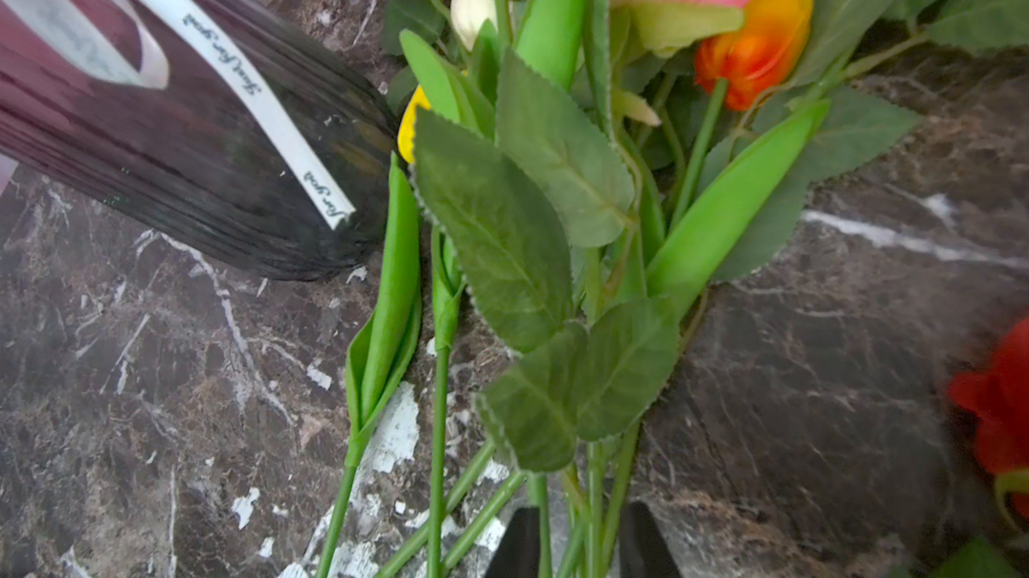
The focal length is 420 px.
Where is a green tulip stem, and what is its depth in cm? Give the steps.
Position in the image: (702, 144)
Endpoints: (675, 225), (723, 78)
Span in the image = sqrt((723 - 675)^2 + (225 - 78)^2) = 155 px
Real span: about 5.2 cm
Distance from the camera = focal length * real span / span in the image = 420 * 5.2 / 155 = 14.1 cm
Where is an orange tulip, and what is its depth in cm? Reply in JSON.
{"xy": [752, 55], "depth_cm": 14.1}
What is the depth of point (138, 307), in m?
0.27
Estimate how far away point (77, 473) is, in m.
0.26
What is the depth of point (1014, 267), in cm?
13.2
